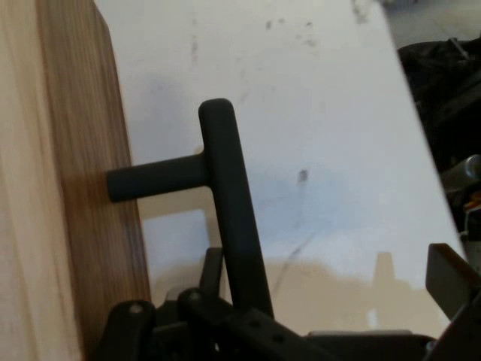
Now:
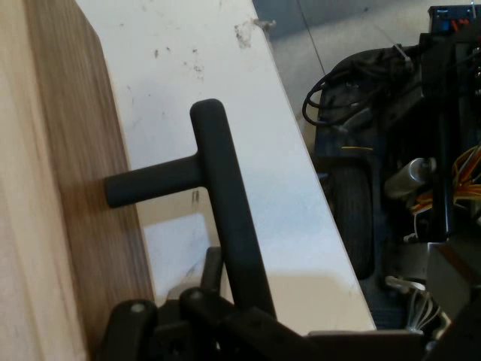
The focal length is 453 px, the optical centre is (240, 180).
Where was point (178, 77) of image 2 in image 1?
[291, 50]
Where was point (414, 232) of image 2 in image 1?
[464, 229]
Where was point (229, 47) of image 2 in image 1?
[345, 21]
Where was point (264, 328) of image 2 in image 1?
on the gripper
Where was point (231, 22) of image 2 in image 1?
out of view
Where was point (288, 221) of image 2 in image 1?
[402, 207]
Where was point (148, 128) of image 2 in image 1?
[258, 101]
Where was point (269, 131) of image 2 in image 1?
[384, 112]
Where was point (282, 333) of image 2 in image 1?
on the gripper
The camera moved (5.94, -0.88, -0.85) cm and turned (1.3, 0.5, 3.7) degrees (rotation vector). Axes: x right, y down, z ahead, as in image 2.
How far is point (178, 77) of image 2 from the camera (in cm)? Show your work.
Same point in image 1: (291, 50)
Lens distortion: small
Without the rotation = (291, 50) rotated by (-1.3, -0.5, -3.7) degrees = (279, 58)
Disparity in x = 279 - 178 = 101 px
Pixels from centre = 279 - 240 = 39 px
Depth = (focal length · move right - pixels from centre · move ahead) / disparity = (453 · 5.94 - 39 · (-0.85)) / 101 = (2690.82 - (-33.15)) / 101 = 2723.97 / 101 = 27.0 cm
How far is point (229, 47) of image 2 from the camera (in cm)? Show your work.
Same point in image 1: (345, 21)
Lens distortion: small
Without the rotation = (345, 21) rotated by (-1.3, -0.5, -3.7) degrees = (330, 27)
Disparity in x = 330 - 229 = 101 px
Pixels from centre = 330 - 240 = 90 px
Depth = (focal length · move right - pixels from centre · move ahead) / disparity = (453 · 5.94 - 90 · (-0.85)) / 101 = (2690.82 - (-76.5)) / 101 = 2767.32 / 101 = 27.4 cm
